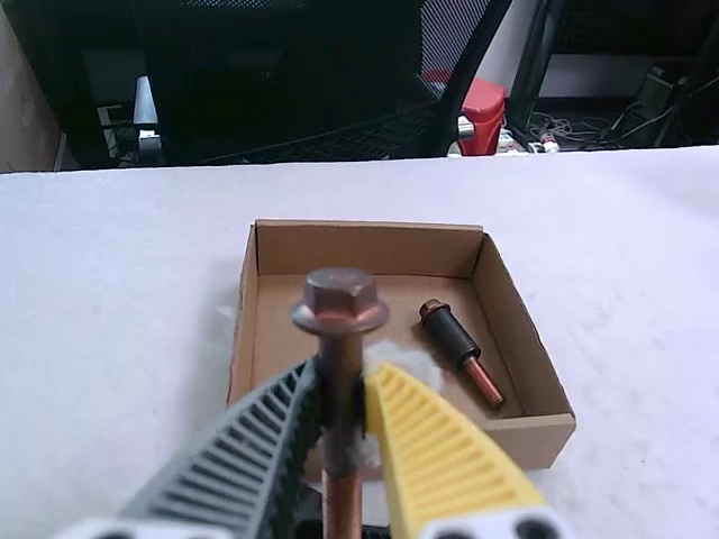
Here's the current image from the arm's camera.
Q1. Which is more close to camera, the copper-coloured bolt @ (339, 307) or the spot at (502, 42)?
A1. The copper-coloured bolt @ (339, 307)

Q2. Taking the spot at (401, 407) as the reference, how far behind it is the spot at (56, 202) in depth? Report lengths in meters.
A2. 0.303 m

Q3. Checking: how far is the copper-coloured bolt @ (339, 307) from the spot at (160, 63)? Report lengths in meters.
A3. 0.646 m

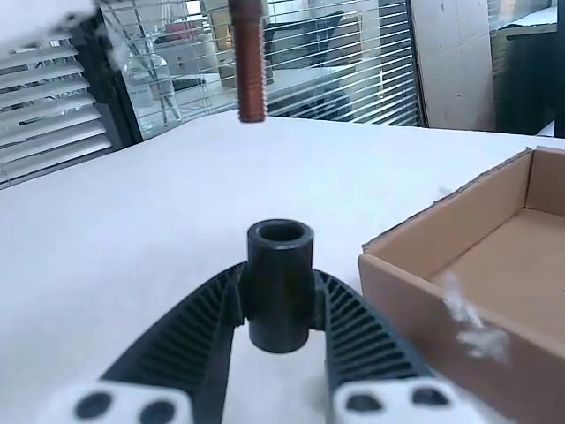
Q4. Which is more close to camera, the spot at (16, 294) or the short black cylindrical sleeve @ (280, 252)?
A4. The short black cylindrical sleeve @ (280, 252)

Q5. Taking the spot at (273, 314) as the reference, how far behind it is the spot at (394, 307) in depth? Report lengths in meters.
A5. 0.065 m

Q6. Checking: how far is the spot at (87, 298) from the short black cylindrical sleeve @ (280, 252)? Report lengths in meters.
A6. 0.193 m

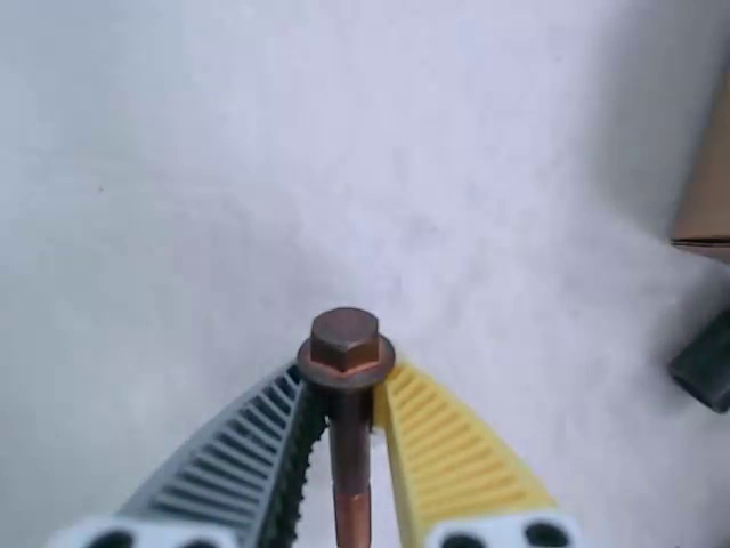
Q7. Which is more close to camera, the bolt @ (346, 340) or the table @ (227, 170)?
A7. The bolt

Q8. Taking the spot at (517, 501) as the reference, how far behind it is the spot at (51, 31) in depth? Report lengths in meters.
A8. 0.091 m

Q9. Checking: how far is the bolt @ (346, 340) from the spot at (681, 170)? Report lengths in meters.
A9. 0.124 m

